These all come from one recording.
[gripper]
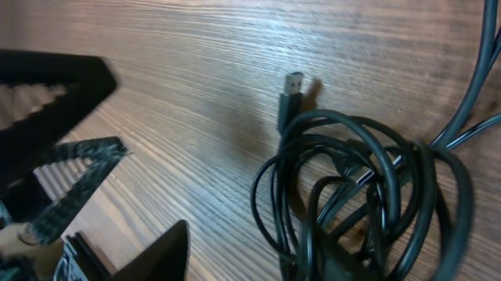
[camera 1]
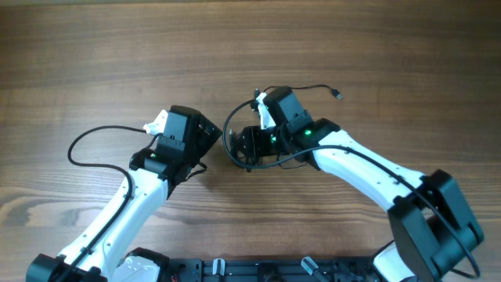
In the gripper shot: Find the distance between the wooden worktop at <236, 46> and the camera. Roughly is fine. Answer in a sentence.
The depth is 0.19 meters.
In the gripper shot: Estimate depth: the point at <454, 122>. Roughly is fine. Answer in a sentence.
I'd estimate 0.12 meters.
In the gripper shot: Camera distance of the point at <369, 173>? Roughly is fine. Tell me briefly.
0.14 meters.
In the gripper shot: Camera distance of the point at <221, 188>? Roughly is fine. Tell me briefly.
Somewhere near 0.21 meters.
